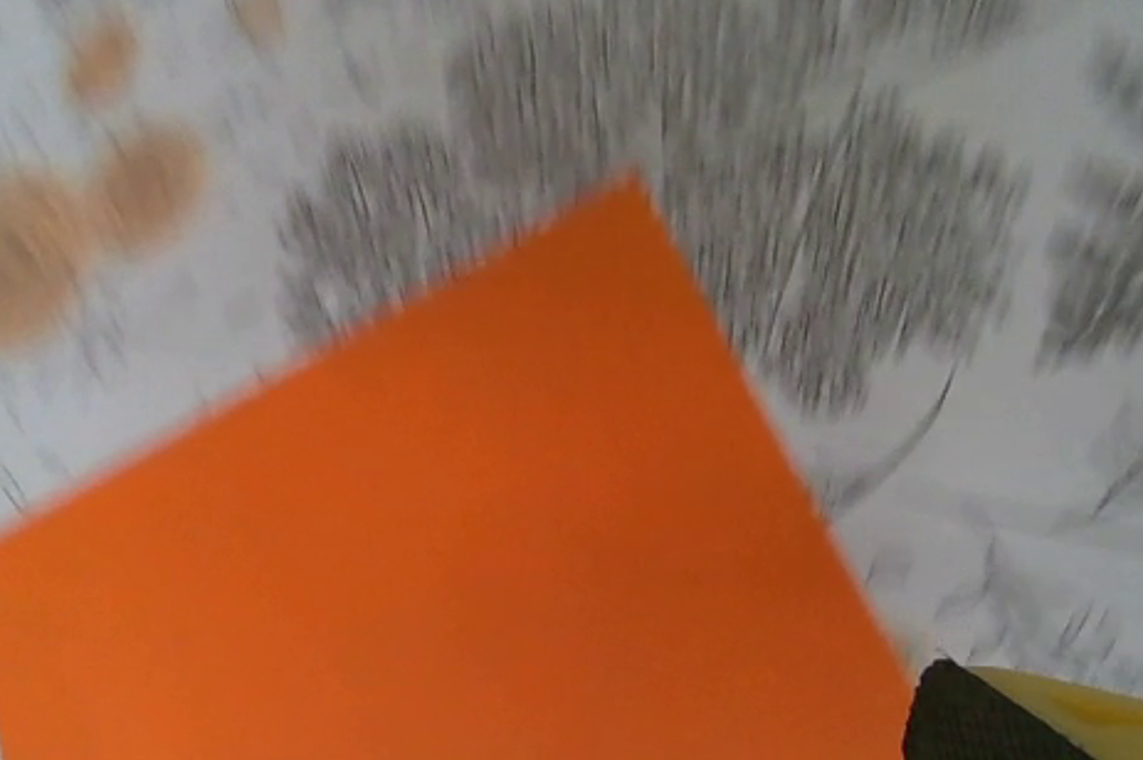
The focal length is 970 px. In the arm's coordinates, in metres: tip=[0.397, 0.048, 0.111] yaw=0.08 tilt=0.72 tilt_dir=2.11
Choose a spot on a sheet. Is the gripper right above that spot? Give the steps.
Sheet: pixel (453, 623)
Where the gripper would land: (627, 629)
Gap right in the image ≈ -0.035 m
Gap up in the image ≈ 0.001 m
Image right, in the arm's axes = (cos(yaw), sin(yaw)) = (cos(0.08), sin(0.08)) = (0.997, 0.080)
Image up, in the arm's axes = (-sin(yaw), cos(yaw)) = (-0.080, 0.997)
Move = gap right · image right + gap up · image up = -0.035 · (0.997, 0.080) + 0.001 · (-0.080, 0.997) = (-0.035, -0.002) m
Target = tip + move = (0.397, 0.048) + (-0.035, -0.002) = (0.362, 0.046) m
Length of the move = √((-0.035)² + (-0.002)²) = 0.035 m
Lined up (within 0.02 m)? 0.035 ≥ 0.02, so no
